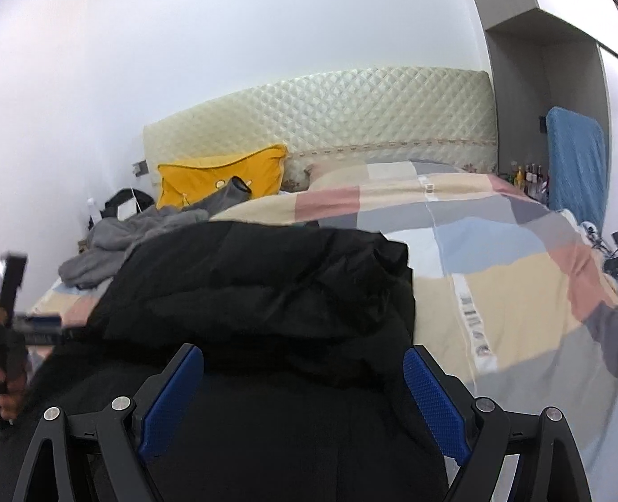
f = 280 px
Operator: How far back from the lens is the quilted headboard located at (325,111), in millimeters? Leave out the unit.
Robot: 1063
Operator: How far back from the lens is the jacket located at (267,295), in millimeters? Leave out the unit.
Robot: 243
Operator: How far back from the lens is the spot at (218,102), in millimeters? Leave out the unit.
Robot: 1099
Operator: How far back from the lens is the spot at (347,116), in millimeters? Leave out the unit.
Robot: 1054
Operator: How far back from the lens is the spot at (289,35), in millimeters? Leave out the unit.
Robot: 988
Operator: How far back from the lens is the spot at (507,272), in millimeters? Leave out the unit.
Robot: 402
